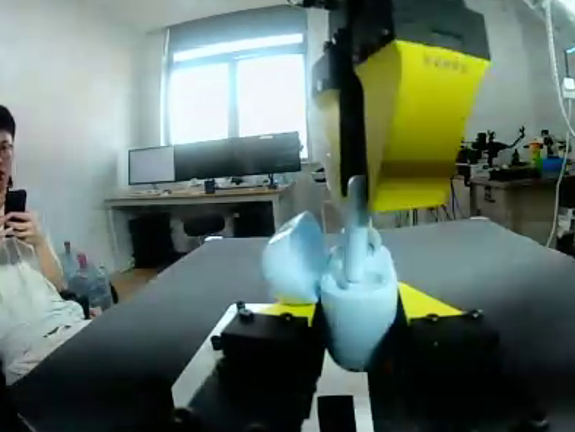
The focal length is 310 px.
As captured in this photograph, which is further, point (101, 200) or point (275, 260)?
point (101, 200)

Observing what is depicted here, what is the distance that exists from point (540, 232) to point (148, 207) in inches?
120.27

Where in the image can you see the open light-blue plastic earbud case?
(349, 294)

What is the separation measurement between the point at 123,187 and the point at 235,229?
4.303 ft

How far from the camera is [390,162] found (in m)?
0.061

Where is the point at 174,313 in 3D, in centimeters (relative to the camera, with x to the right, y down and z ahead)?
(-15.2, 12.9, 37.2)

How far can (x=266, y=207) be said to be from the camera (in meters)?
2.241

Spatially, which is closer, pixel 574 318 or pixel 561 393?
pixel 561 393

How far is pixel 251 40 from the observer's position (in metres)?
2.659

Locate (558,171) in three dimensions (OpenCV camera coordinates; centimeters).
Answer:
(153.4, -20.3, 124.4)

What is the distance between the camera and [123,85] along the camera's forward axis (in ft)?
8.372

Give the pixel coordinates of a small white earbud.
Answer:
(358, 212)

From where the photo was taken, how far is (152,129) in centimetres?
291.0

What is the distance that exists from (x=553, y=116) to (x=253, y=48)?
3.105 m

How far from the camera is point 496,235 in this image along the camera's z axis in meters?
0.502

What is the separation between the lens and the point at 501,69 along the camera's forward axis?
2105mm

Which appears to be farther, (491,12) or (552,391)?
(491,12)

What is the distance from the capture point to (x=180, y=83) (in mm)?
2931

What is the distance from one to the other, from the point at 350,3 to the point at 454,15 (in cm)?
5.6
